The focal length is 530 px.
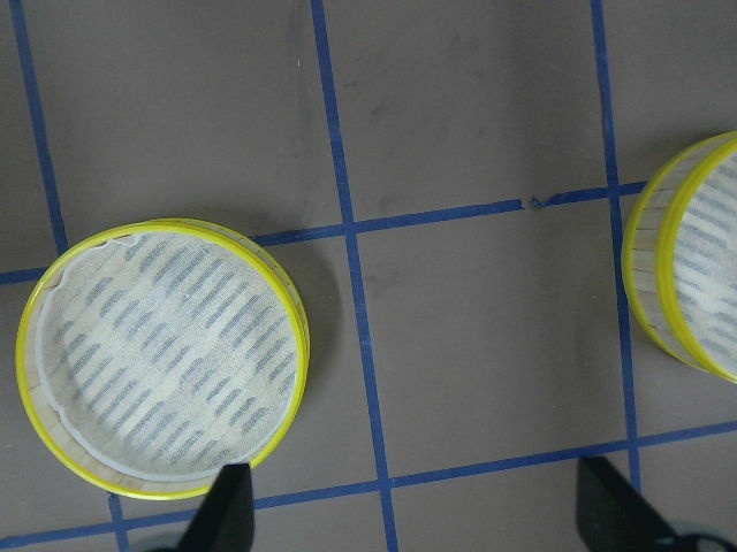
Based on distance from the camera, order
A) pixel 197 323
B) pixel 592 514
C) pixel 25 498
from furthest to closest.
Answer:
pixel 25 498
pixel 197 323
pixel 592 514

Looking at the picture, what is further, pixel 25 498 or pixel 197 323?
pixel 25 498

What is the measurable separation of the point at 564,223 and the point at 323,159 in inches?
8.73

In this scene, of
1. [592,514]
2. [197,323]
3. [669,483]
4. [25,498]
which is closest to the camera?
[592,514]

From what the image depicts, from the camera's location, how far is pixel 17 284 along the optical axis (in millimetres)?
452

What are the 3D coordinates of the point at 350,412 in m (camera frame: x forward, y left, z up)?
(0.484, 0.023, -0.127)

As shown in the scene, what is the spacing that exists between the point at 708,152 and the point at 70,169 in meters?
0.525

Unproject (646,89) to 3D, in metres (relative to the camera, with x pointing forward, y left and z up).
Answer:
(0.466, -0.238, 0.161)

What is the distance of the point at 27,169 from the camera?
442 mm

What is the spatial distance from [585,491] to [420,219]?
1.129 feet

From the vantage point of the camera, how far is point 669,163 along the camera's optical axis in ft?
1.528

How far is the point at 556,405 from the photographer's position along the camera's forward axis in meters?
0.495

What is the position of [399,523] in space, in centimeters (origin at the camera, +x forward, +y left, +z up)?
(50.0, -2.2, -23.7)

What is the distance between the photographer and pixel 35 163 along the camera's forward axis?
442mm

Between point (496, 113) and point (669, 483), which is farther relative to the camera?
point (669, 483)

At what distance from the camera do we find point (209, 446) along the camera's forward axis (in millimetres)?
450

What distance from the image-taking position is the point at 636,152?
472mm

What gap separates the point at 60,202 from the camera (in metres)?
0.446

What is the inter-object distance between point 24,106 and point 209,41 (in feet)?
0.527

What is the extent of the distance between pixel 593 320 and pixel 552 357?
0.166 feet

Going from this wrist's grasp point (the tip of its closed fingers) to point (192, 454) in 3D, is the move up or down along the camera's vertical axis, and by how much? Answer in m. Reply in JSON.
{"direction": "down", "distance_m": 0.095}

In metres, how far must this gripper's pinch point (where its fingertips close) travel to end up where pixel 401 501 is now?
0.371

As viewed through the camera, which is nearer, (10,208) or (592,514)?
(592,514)

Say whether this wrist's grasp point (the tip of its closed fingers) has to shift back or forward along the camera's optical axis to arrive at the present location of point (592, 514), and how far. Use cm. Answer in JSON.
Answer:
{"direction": "back", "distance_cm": 2.4}

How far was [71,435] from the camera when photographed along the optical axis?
43.3cm

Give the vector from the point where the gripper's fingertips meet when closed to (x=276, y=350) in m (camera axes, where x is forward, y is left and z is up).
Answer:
(0.286, 0.093, -0.005)

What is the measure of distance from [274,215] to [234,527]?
0.354 meters
